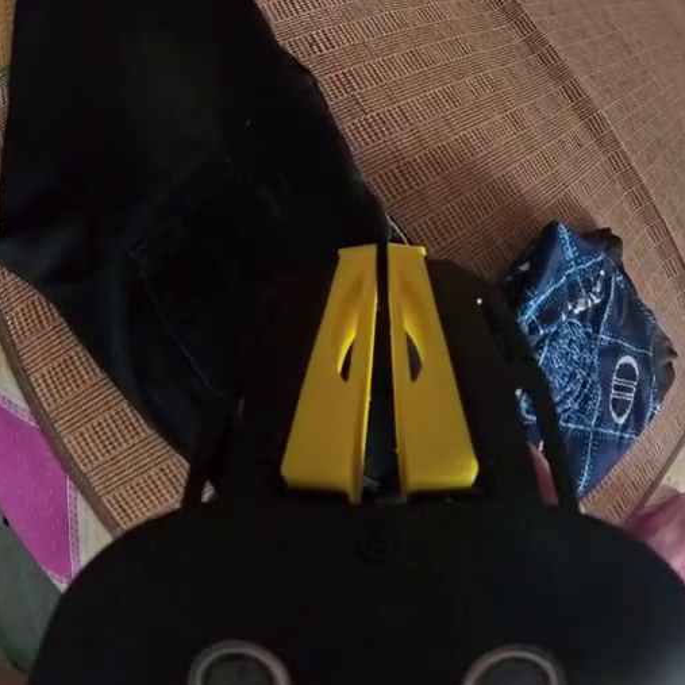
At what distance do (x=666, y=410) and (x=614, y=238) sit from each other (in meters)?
0.36

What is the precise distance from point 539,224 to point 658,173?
42.6 cm

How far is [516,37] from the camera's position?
1.722 ft

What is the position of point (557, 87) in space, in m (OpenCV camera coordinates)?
(0.402, -0.465, 0.541)

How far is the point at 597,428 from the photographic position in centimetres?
47.5

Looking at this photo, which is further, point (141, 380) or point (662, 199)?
point (662, 199)

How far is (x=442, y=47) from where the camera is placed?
492 millimetres

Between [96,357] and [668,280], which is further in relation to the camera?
[668,280]

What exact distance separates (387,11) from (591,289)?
0.55m

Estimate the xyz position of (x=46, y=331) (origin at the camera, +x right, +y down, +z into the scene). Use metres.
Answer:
(-0.371, 0.006, 0.413)

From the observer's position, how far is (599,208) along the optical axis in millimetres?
551

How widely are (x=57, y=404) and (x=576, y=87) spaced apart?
97.9 cm

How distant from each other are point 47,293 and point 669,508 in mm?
1072

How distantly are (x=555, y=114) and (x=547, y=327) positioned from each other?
1.384 ft

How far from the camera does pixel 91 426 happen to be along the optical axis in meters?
0.43

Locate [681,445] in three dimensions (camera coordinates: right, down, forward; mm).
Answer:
(672, 253, 594)

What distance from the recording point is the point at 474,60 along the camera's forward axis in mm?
504

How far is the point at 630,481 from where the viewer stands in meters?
0.56

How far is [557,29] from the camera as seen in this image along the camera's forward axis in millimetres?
551

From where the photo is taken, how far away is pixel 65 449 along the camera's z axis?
0.42 metres
